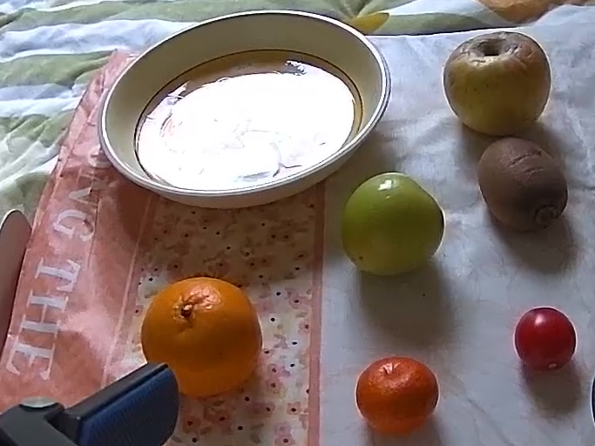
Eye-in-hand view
Query: If a detector's box slid from the kiwi at (521,179) onto the green apple at (390,222) by mistake, did it slide left or right?
(A) left
(B) right
Result: (A)
Query: From the viewpoint of someone facing the lens, which side is the kiwi at (521,179) on when compared to the green apple at (390,222), right or left?
(A) left
(B) right
Result: (A)
